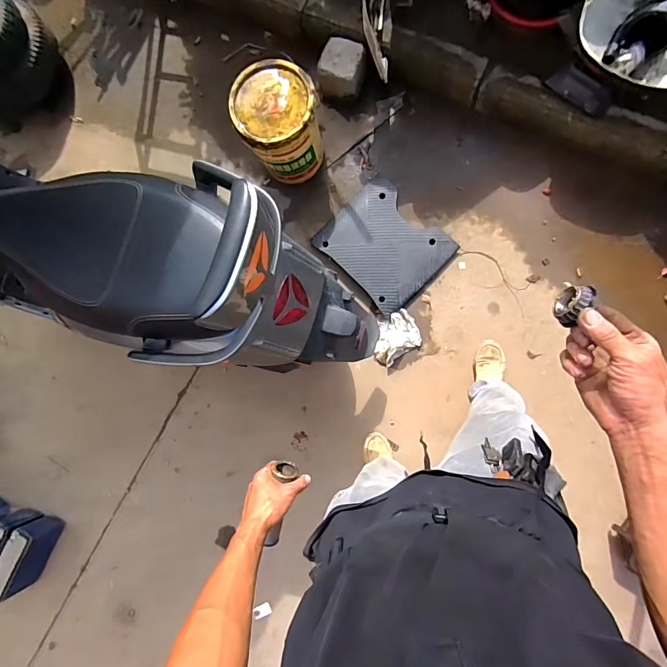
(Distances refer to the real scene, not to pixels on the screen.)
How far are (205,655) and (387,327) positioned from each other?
3.843ft

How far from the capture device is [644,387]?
351 mm

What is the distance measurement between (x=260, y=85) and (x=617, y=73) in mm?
1230

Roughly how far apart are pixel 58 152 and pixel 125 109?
42.3 centimetres

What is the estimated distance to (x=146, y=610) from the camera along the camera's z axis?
5.317 ft

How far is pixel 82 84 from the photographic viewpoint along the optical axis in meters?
1.818

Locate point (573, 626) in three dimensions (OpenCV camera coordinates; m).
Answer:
(0.185, 0.226, 0.280)

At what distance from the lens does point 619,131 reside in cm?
132.7

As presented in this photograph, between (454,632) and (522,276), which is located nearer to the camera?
(454,632)

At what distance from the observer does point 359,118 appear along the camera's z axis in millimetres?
1625

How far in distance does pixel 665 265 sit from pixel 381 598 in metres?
1.654

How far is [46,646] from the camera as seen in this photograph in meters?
1.796

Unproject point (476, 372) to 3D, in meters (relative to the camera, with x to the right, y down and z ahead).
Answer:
(0.519, 0.144, 1.346)

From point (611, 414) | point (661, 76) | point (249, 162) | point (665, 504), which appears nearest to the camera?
point (665, 504)

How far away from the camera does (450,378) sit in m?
1.418

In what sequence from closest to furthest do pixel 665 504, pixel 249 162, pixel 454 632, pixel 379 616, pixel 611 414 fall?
1. pixel 454 632
2. pixel 379 616
3. pixel 665 504
4. pixel 611 414
5. pixel 249 162

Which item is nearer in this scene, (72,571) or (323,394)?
(323,394)

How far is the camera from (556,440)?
1.294 m

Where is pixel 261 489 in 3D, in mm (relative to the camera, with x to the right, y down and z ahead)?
(-119, 263, 629)

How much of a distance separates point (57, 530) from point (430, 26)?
8.907 ft

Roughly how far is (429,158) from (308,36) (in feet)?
2.519

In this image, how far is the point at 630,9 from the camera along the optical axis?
1.288m
